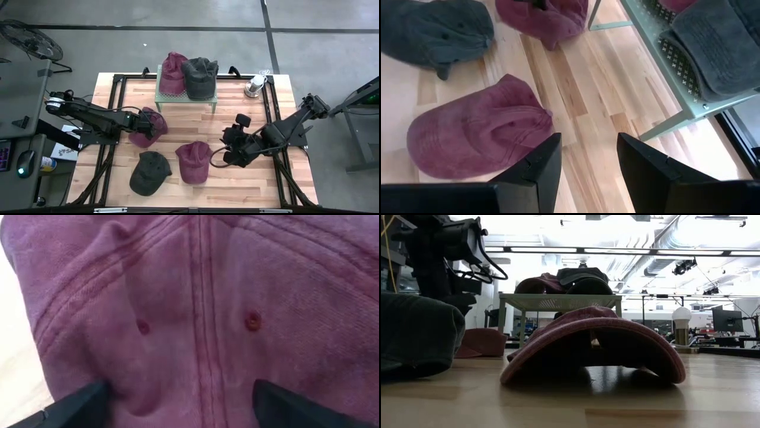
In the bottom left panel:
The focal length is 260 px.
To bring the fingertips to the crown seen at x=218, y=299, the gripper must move 1.8 cm right, 3.7 cm up and 1.8 cm forward.
